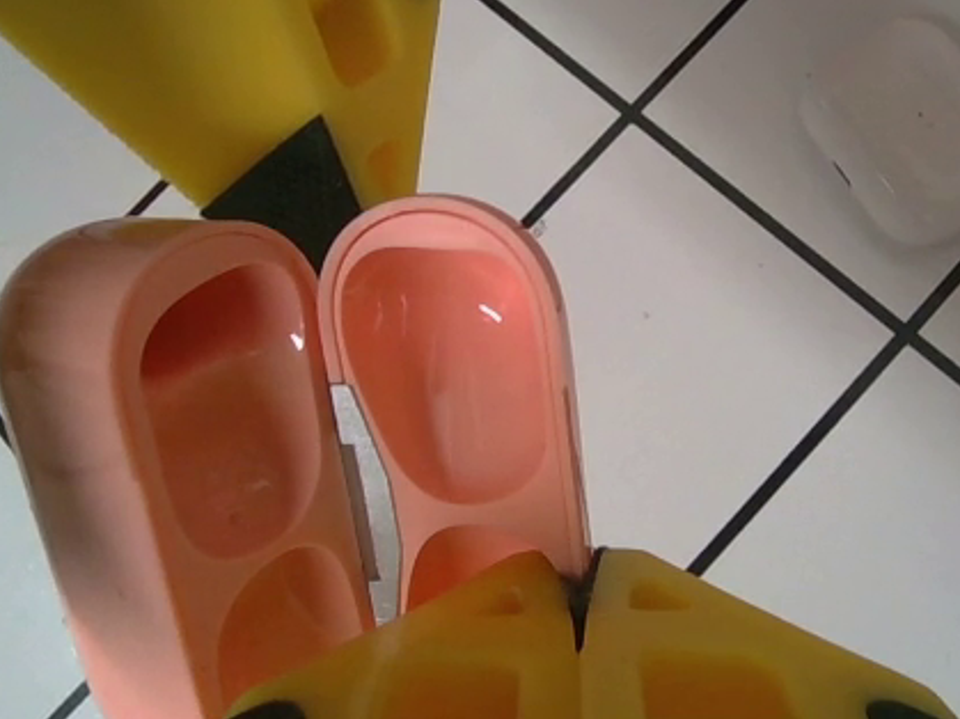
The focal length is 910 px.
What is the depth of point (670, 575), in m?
0.084
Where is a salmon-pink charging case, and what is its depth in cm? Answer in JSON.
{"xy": [166, 351], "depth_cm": 7.7}
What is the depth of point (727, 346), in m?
0.247
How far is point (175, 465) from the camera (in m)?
0.077
